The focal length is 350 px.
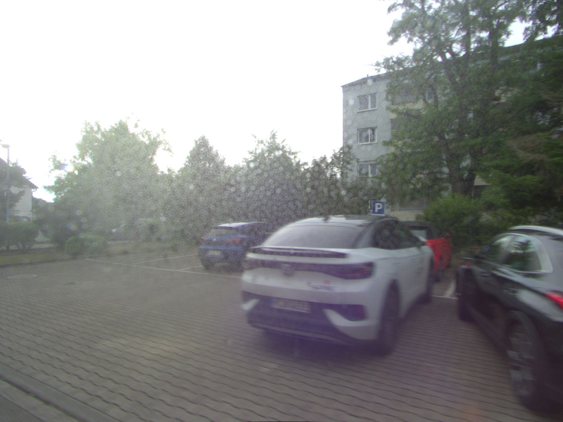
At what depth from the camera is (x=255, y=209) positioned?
84.8ft

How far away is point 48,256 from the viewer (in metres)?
12.9

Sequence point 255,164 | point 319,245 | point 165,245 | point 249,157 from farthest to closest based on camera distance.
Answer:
1. point 249,157
2. point 255,164
3. point 165,245
4. point 319,245

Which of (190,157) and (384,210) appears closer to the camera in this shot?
(384,210)

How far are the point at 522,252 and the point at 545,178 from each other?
8524 millimetres

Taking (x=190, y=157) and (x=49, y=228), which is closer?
(x=49, y=228)

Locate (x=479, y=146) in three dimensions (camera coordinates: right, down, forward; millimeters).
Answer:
(8689, -2749, 15285)

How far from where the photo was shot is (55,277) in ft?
31.4

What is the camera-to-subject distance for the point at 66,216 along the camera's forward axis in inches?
609

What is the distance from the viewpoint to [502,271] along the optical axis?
145 inches

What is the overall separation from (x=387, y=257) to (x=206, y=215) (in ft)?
51.7

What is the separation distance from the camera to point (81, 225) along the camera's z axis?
631 inches

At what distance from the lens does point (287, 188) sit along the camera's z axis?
1044 inches

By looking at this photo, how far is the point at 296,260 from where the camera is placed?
375cm

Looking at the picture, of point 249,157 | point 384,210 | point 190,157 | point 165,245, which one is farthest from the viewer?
point 190,157

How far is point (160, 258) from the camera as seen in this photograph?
44.2ft

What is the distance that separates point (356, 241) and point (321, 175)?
10.6m

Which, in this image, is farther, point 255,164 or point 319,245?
point 255,164

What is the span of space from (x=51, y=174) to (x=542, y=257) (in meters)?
16.7

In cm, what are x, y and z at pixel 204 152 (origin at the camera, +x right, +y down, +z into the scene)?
(-881, -637, 3953)

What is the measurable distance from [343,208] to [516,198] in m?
5.73

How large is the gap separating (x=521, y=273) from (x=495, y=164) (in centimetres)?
1067

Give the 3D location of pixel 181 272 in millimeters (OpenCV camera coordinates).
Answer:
(-2965, 1769, 10227)
